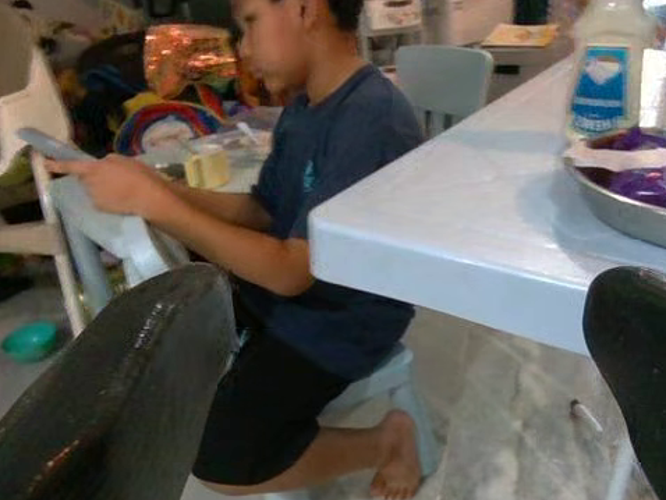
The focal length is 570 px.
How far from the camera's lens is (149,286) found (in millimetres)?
82

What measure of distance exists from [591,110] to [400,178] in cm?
16.1

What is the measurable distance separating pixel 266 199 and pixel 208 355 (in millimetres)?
867

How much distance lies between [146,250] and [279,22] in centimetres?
35.8

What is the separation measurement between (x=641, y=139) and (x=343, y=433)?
2.115ft

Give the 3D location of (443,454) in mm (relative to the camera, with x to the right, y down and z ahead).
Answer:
(219, 405, 1103)

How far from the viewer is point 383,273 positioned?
357mm

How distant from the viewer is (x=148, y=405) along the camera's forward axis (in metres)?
0.068

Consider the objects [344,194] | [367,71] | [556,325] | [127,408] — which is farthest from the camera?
[367,71]

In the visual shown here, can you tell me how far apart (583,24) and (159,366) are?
452 millimetres

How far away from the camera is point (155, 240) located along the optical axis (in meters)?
0.721

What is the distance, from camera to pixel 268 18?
31.21 inches

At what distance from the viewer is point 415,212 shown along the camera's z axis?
0.388 meters

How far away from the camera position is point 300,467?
2.610 feet

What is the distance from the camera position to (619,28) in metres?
0.399

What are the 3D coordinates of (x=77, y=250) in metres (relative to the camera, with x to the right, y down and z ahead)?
(-0.615, 0.001, 1.430)

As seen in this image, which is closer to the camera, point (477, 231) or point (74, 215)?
point (477, 231)

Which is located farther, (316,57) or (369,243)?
(316,57)

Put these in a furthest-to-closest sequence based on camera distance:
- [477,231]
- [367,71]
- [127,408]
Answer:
1. [367,71]
2. [477,231]
3. [127,408]

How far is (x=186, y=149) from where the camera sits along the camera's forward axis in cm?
144.0

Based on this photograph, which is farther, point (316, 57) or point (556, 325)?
point (316, 57)

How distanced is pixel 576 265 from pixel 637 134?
5.69 inches

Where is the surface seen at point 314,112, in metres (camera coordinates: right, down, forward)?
(-0.026, -0.197, 0.827)
